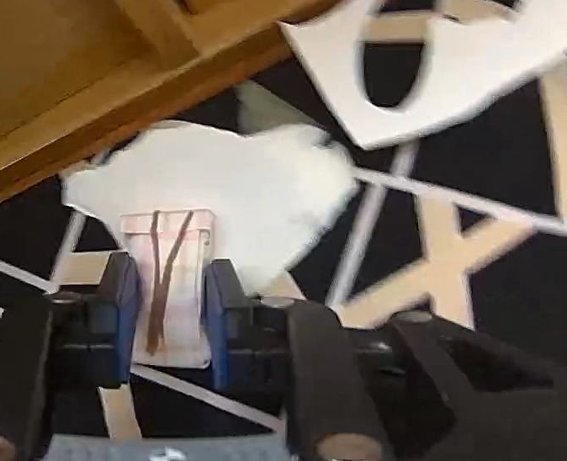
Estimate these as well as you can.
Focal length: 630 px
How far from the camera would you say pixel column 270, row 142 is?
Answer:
~17.3 cm.
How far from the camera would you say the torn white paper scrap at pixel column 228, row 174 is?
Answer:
~17.3 cm.
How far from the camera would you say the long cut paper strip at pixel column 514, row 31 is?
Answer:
~16.4 cm.
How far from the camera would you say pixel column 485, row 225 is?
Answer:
~15.8 cm.
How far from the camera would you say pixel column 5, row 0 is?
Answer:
~13.9 cm.
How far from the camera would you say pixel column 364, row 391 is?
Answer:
~7.6 cm.
